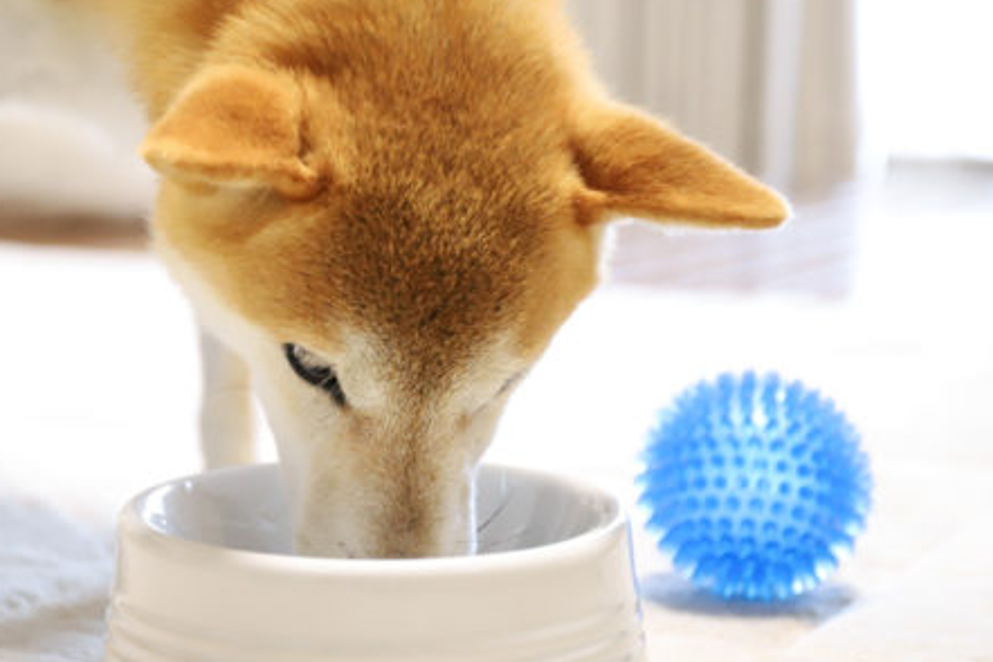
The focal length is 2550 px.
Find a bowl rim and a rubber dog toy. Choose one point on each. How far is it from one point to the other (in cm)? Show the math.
Bowl rim: at (380, 566), depth ≈ 68.0 cm
Rubber dog toy: at (755, 485), depth ≈ 84.3 cm
Offset across the image ≈ 12.9 cm
Depth offset = 84.3 - 68.0 = 16.3 cm
Distance = sqrt(offset across the image^2 + depth offset^2) = sqrt(12.9^2 + 16.3^2) = 20.8 cm
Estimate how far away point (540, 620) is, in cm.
69.2
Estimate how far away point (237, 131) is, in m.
0.703
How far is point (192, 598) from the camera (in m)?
0.700
